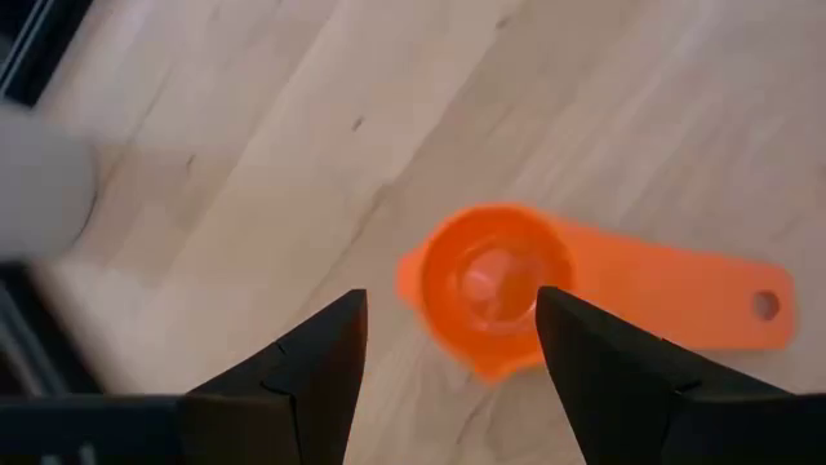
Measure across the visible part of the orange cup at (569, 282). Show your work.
Physical size ~ 12.2 cm
Edge pixels: (407, 302), (753, 261)
Apparent size = sqrt((753 - 407)**2 + (302 - 261)**2) = 348 px
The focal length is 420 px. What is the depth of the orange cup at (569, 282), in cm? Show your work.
Depth = focal length * physical size / apparent size = 420 * 12.2 / 348 = 14.7 cm
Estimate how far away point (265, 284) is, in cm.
22.5
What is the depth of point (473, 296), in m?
0.173
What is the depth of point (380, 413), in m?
0.194
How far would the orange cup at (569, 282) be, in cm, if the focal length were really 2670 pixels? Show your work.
Depth = focal length * physical size / apparent size = 2670 * 12.2 / 348 = 93.6 cm
